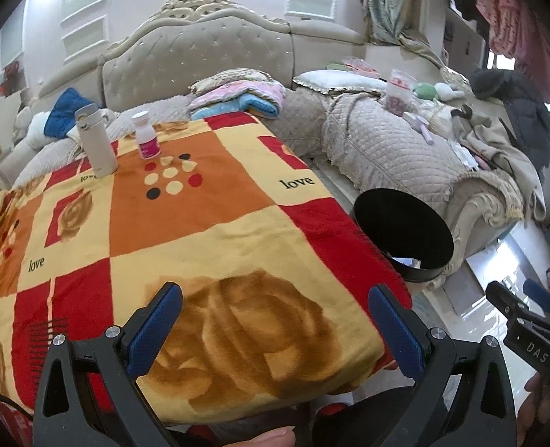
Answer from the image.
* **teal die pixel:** Teal die not visible
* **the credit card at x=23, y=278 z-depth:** Not visible
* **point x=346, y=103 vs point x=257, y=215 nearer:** Point x=257, y=215
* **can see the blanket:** Yep
